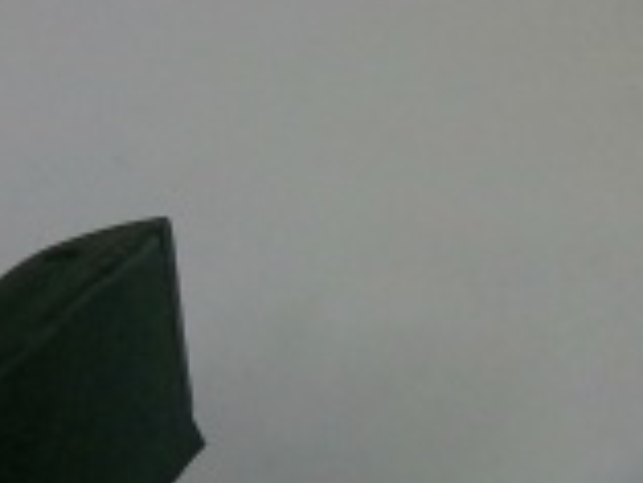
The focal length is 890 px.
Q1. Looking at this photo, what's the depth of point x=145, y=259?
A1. About 8.6 cm from the camera.

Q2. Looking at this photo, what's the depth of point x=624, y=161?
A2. About 21.3 cm from the camera.

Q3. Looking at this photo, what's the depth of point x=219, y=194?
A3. About 20.6 cm from the camera.

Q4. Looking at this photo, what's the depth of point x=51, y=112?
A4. About 22.4 cm from the camera.

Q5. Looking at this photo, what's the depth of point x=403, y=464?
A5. About 16.3 cm from the camera.

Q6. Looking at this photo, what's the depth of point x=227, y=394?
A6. About 17.4 cm from the camera.

